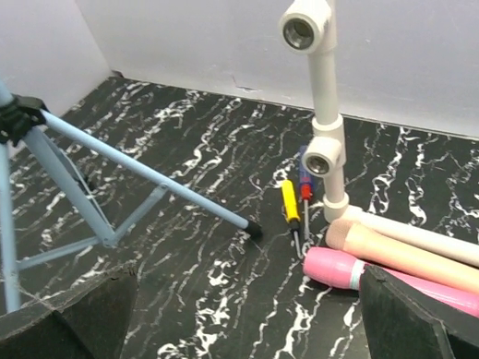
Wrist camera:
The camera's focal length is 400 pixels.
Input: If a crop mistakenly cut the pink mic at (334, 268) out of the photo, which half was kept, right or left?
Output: Left
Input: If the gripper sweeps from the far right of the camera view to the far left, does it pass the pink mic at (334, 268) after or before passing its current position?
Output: Before
